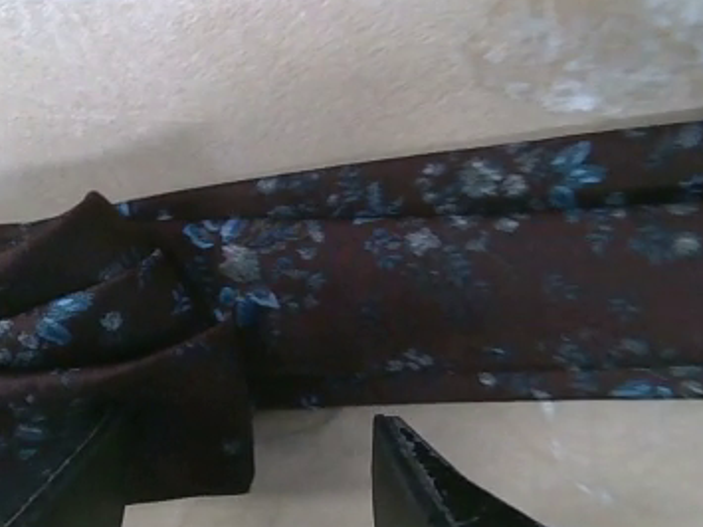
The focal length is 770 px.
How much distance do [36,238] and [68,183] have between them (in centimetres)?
3.8

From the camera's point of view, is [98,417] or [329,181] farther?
[329,181]

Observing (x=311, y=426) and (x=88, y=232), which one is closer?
(x=88, y=232)

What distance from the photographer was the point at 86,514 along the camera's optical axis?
0.113 meters

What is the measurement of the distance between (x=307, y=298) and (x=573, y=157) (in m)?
0.056

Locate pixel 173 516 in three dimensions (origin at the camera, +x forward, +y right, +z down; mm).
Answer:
(179, -43, 60)

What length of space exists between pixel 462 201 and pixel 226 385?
2.25 inches

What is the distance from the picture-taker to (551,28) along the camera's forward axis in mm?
149

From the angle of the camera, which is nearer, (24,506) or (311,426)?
(24,506)

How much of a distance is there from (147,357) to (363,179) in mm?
54

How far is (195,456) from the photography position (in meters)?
0.145

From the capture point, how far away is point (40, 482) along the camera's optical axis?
0.102 m

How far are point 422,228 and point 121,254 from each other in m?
0.055

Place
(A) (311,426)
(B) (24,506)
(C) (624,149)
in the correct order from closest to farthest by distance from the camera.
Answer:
(B) (24,506), (C) (624,149), (A) (311,426)

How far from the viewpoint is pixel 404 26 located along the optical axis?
0.149m

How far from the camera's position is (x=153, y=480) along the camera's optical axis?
14.4cm

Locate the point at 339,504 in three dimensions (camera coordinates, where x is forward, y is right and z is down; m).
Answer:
(0.176, -0.003, 0.056)

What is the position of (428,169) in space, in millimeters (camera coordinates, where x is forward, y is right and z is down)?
(151, 15, -18)

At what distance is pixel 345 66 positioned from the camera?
0.152 metres

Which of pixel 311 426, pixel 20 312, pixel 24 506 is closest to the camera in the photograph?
pixel 24 506

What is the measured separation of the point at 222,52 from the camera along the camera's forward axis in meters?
0.151

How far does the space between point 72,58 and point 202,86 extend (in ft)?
0.088

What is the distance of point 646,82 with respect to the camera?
151mm
